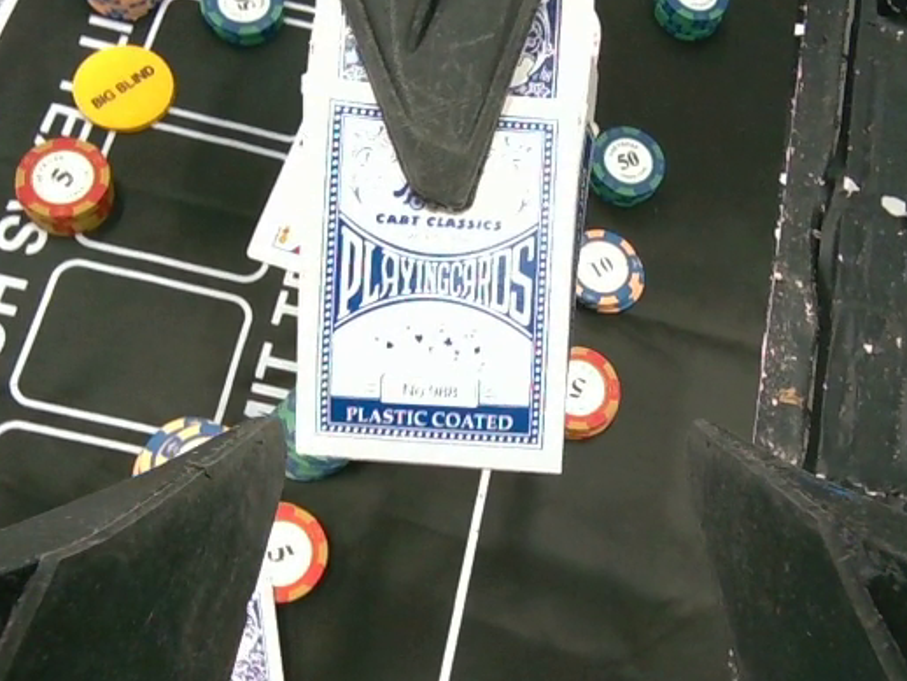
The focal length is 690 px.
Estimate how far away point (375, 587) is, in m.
0.305
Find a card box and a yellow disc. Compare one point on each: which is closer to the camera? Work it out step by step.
Card box: pixel (429, 296), depth: about 16.1 cm
Yellow disc: pixel (125, 90), depth: about 34.1 cm
Comparison: 16.1 < 34.1
Answer: card box
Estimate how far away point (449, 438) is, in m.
0.161
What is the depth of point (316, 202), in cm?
16.0
